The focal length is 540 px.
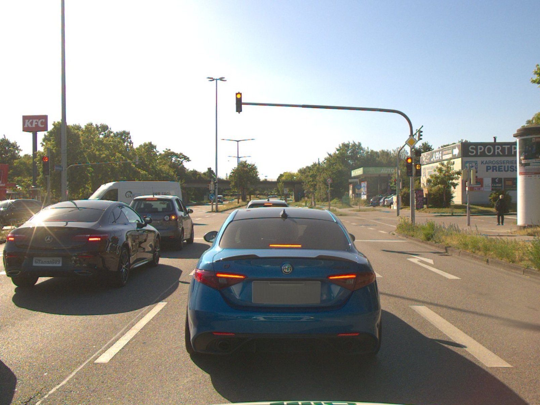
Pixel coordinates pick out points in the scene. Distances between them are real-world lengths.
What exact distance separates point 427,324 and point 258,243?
310 centimetres

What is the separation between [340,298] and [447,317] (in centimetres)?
328

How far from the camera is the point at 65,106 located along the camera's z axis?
25.7 meters

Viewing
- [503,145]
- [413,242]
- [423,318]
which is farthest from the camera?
[503,145]

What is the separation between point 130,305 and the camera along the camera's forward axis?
25.8 ft

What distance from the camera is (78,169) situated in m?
71.0

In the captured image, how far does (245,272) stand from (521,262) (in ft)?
32.4

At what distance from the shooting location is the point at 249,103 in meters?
24.7

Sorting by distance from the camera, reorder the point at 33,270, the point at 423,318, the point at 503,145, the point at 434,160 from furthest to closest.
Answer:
the point at 434,160 > the point at 503,145 > the point at 33,270 > the point at 423,318

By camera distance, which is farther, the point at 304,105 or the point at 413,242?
the point at 304,105

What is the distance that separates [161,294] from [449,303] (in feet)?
14.8

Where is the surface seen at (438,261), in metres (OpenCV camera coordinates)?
(4.39, 1.47, 14.10)

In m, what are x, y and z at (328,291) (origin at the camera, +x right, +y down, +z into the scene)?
(0.50, 0.72, 4.62)

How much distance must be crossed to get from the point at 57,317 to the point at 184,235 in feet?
30.9

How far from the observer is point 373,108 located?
971 inches

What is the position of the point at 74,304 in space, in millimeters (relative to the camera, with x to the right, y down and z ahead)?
(-2837, 1407, 7984)

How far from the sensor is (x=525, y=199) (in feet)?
73.6

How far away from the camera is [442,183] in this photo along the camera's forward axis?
52.3 metres

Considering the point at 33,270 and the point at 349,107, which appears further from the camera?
the point at 349,107

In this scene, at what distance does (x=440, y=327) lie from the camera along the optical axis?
6600mm

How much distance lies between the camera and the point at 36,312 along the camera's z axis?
24.7 ft

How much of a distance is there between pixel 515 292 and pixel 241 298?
6547 mm

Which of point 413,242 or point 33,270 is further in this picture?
point 413,242
